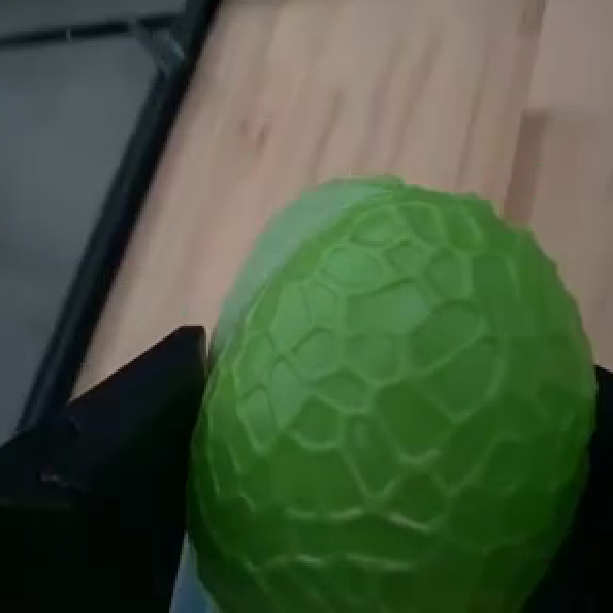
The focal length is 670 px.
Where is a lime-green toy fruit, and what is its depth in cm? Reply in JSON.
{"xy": [393, 397], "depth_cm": 7.1}
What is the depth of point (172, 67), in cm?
49.3
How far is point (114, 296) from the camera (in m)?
0.445
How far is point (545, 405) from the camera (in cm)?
7.3
